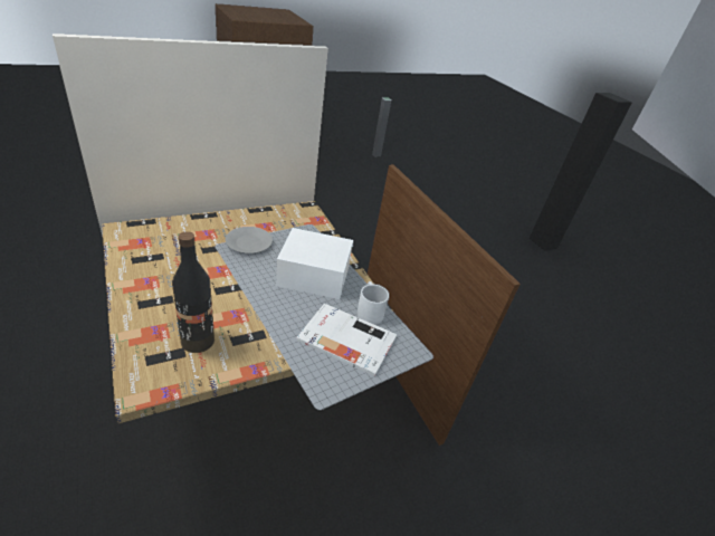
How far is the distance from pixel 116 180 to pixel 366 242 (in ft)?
5.196

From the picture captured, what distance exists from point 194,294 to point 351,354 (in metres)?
0.387

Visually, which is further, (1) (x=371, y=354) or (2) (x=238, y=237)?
(2) (x=238, y=237)

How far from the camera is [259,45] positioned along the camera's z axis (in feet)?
4.181

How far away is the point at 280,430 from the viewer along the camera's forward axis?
65.54 inches

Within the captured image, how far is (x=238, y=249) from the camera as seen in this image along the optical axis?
4.367ft

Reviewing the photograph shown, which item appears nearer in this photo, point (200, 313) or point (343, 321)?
point (200, 313)

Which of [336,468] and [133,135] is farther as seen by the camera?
[336,468]

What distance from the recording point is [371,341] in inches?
44.12

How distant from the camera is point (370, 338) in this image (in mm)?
1126

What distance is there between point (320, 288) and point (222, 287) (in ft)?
0.861

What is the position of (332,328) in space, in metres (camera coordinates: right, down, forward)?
(-0.064, 0.154, 1.135)

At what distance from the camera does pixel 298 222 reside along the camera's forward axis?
59.63 inches

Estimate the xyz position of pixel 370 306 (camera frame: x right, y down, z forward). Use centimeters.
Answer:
(3.3, 9.8, 114.5)

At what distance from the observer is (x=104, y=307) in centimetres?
201.1

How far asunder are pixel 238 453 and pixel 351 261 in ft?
2.634

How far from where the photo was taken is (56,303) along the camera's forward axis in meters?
1.991

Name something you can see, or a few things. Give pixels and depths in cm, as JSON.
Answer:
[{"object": "plate", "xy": [248, 239], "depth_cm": 139.3}, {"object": "book", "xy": [348, 338], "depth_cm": 111.5}, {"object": "bottle", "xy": [192, 298], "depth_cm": 92.7}, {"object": "box", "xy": [314, 262], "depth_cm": 119.5}]
